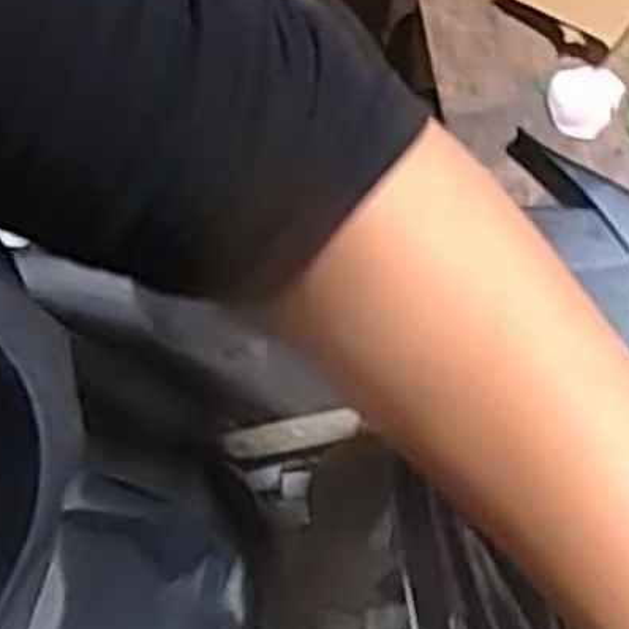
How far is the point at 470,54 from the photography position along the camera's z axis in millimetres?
657

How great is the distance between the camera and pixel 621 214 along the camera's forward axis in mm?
591

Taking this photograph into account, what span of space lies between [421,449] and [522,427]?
3.3cm

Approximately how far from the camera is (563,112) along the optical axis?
2.059ft

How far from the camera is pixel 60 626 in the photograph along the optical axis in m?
0.398

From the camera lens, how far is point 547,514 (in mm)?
341

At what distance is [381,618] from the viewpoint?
569 mm

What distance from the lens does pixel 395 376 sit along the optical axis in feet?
1.126

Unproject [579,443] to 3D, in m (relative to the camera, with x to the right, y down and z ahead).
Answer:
(0.077, 0.037, 0.337)

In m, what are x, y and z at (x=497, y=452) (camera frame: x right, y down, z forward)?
(0.054, 0.040, 0.342)

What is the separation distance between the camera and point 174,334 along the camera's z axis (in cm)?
56.9

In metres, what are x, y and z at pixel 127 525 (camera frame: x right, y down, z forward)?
(-0.064, 0.073, 0.431)

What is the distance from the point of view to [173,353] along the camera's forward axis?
0.570m
